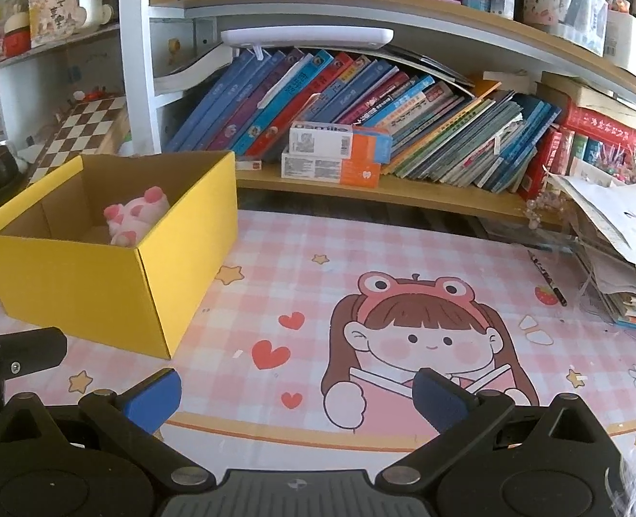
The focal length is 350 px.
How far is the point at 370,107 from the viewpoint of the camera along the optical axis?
512 millimetres

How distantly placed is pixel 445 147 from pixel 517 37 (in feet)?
0.754

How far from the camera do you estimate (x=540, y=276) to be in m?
0.448

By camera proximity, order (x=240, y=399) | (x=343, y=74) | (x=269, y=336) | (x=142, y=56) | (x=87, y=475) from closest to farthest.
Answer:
(x=87, y=475)
(x=240, y=399)
(x=269, y=336)
(x=142, y=56)
(x=343, y=74)

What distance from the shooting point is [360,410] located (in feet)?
0.879

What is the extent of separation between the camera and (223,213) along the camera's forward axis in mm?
399

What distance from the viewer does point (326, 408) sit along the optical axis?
0.880 feet

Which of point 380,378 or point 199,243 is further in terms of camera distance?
point 199,243

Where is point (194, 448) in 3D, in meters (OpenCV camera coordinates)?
(-0.090, 0.139, 0.226)

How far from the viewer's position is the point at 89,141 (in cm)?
46.6

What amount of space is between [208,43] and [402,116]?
43.8cm

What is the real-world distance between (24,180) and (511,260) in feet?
2.551

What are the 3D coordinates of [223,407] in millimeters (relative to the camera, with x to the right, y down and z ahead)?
(-73, 117, 259)

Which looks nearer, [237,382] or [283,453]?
[283,453]

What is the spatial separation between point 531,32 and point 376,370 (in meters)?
0.476

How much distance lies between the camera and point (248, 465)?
0.726ft

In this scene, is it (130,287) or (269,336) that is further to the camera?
(269,336)

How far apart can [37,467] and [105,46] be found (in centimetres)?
94.1

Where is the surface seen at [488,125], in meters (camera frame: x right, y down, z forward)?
(0.275, -0.217, 0.507)

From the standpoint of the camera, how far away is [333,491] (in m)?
0.048

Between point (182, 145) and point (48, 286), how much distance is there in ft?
1.257

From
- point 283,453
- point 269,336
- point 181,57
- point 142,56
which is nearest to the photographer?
point 283,453

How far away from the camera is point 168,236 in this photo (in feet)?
0.877
